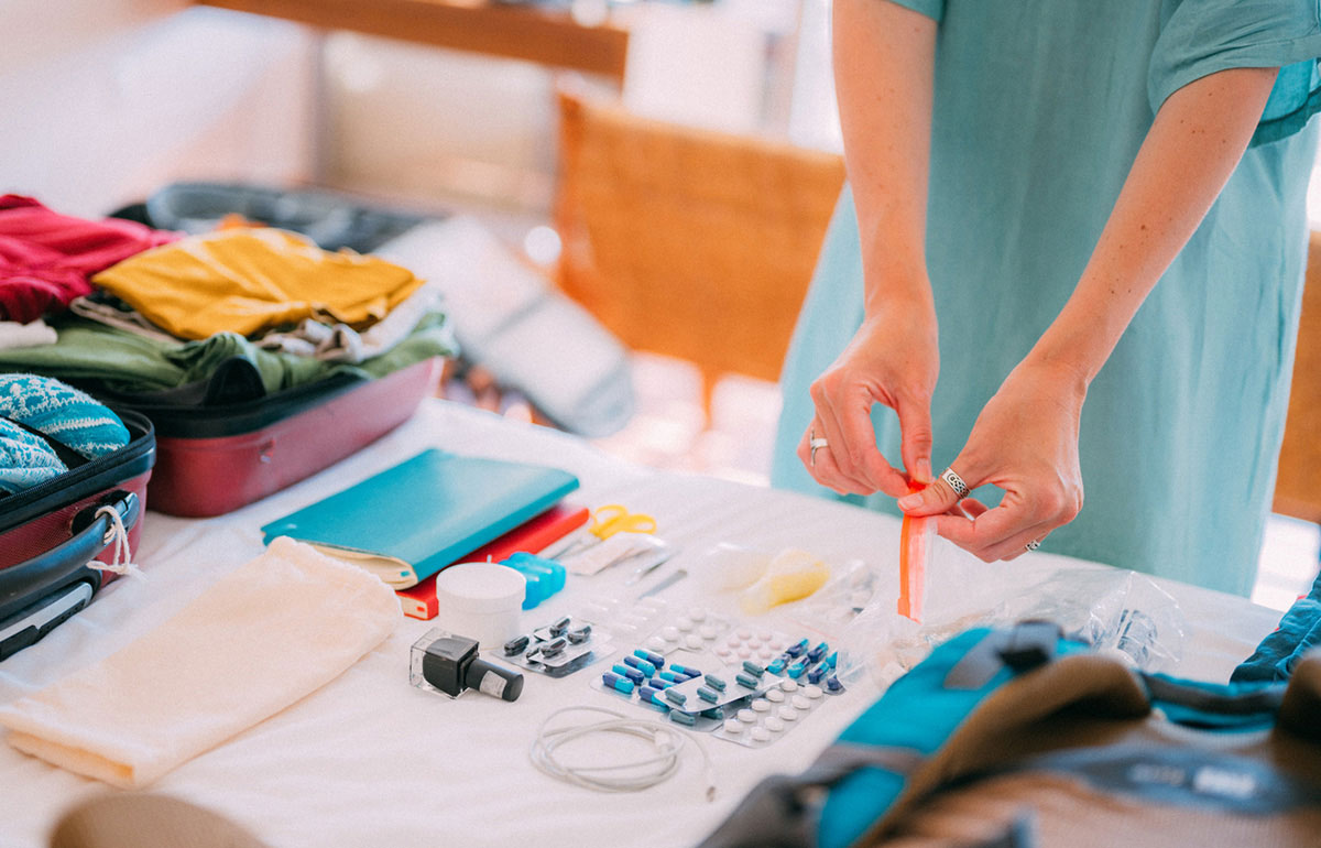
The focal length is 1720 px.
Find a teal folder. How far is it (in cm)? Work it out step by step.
Location: (425, 514)
Opposite edges: (266, 543), (576, 482)
Size in pixels = √((576 − 266)² + (543 − 482)²) = 316 px
Physical size ≈ 26.6 cm
Depth = focal length × physical size ÷ size in pixels = 1720 × 26.6 ÷ 316 = 144.8 cm
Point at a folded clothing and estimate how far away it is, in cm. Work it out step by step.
Location: (253, 283)
Opposite edges: (93, 280), (421, 283)
Size in pixels = √((421 − 93)² + (283 − 280)²) = 328 px
Physical size ≈ 30.2 cm
Depth = focal length × physical size ÷ size in pixels = 1720 × 30.2 ÷ 328 = 158.4 cm
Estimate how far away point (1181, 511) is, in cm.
155.6
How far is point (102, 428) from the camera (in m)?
1.365
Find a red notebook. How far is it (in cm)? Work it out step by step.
Location: (500, 551)
Opposite edges: (402, 607), (583, 506)
Size in pixels = √((583 − 402)² + (607 − 506)²) = 207 px
Physical size ≈ 17.7 cm
Depth = focal length × physical size ÷ size in pixels = 1720 × 17.7 ÷ 207 = 147.1 cm
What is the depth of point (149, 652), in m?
1.240
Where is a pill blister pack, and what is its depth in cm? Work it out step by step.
Location: (685, 688)
Opposite edges: (592, 681), (777, 688)
Size in pixels = √((777 − 592)² + (688 − 681)²) = 185 px
Physical size ≈ 13.5 cm
Depth = focal length × physical size ÷ size in pixels = 1720 × 13.5 ÷ 185 = 125.5 cm
